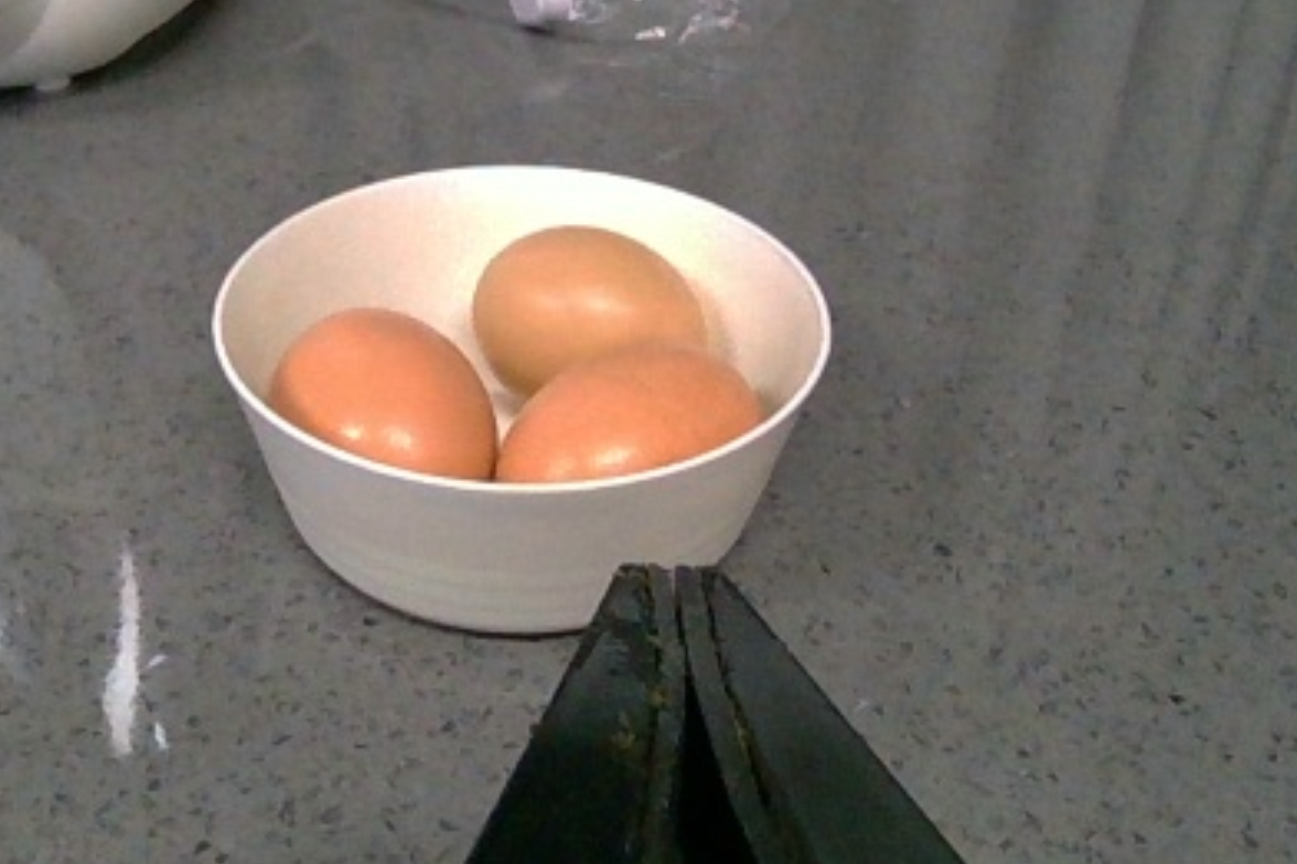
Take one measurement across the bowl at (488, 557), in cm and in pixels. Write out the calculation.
Physical size ≈ 11.5 cm
Opposite edges: (277, 493), (796, 257)
Apparent size = √((796 - 277)² + (493 - 257)²) = 570 px
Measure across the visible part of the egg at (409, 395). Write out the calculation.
Physical size ≈ 4.3 cm
Opposite edges: (288, 346), (493, 429)
Apparent size = √((493 - 288)² + (429 - 346)²) = 221 px
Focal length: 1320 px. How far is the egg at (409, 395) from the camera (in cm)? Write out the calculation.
Depth = focal length · physical size / apparent size = 1320 · 4.3 / 221 = 25.7 cm
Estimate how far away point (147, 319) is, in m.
0.338
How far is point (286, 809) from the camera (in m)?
0.211
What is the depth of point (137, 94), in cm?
47.1
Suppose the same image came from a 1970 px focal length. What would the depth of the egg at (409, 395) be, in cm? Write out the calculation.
Depth = focal length · physical size / apparent size = 1970 · 4.3 / 221 = 38.3 cm
